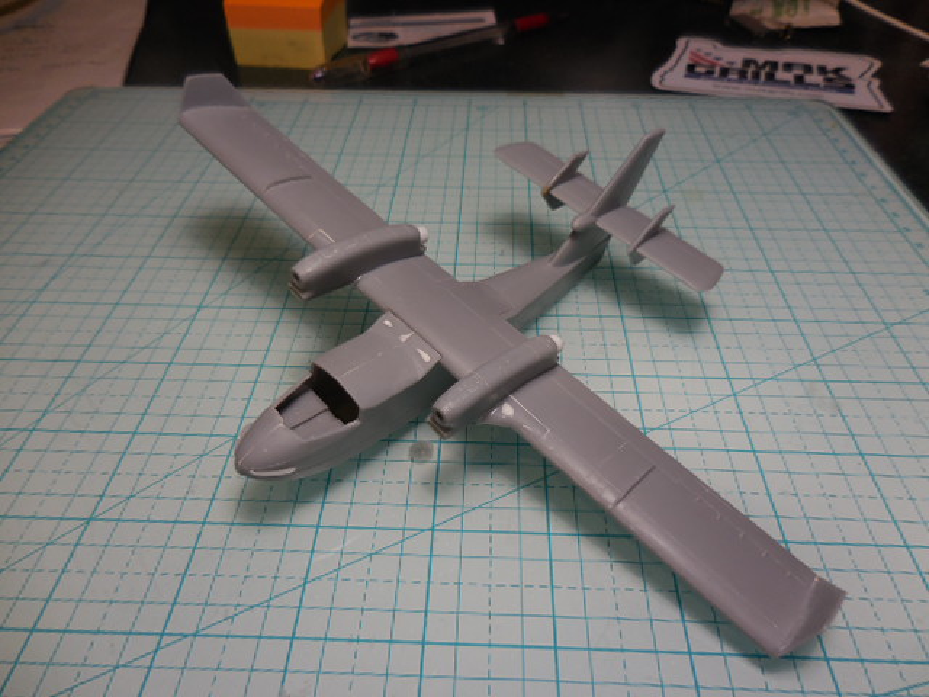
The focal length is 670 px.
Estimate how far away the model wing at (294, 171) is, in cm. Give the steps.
Edge pixels: (185, 81), (355, 236)
Real size ≈ 6.4 cm
Apparent size = √((355 − 185)² + (236 − 81)²) = 230 px
Distance from the camera = focal length × real size / apparent size = 670 × 6.4 / 230 = 18.6 cm
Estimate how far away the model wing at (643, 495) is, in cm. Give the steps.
Edge pixels: (513, 392), (818, 634)
Real size ≈ 8.2 cm
Apparent size = √((818 − 513)² + (634 − 392)²) = 389 px
Distance from the camera = focal length × real size / apparent size = 670 × 8.2 / 389 = 14.1 cm
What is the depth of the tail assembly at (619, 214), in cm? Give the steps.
Edge pixels: (500, 146), (715, 285)
Real size ≈ 7.5 cm
Apparent size = √((715 − 500)² + (285 − 146)²) = 256 px
Distance from the camera = focal length × real size / apparent size = 670 × 7.5 / 256 = 19.6 cm
